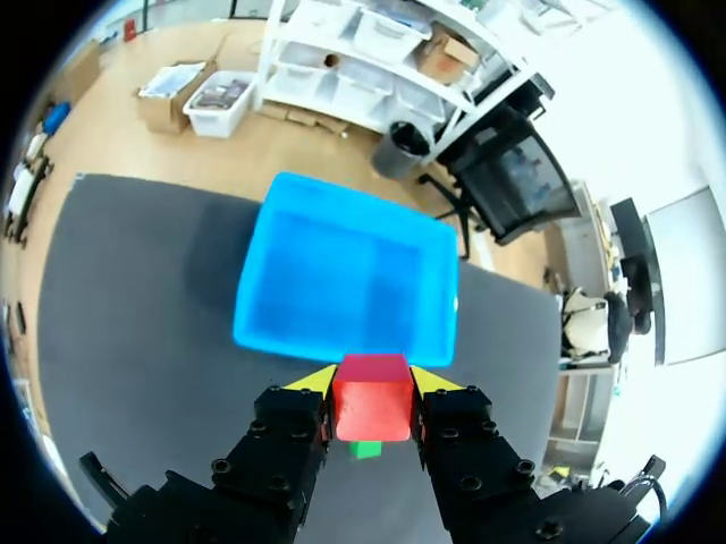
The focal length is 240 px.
So which is further, pixel column 221, row 232 or pixel column 327, row 74? Return JSON. Answer: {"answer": "pixel column 327, row 74"}
Pixel column 256, row 388 from pixel column 531, row 162, distance in millimetres? Return JSON. Answer: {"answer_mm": 1035}
How far into the scene is pixel column 377, row 92, counting from the camera in millimetres? Return JSON. Answer: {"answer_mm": 942}
Is pixel column 256, row 388 or pixel column 531, row 162 the nearer one? Return JSON. Answer: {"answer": "pixel column 256, row 388"}
So is pixel column 422, row 226 further from the camera than 100 millimeters, would you say? Return JSON. Answer: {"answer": true}
What's the camera's distance to pixel column 361, row 281 in millimetres? Return JSON. Answer: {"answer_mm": 302}
Please compute the straight-line distance between pixel column 377, row 92 and pixel column 327, row 74. Answer in millimetres. Return JSON. Answer: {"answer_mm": 309}
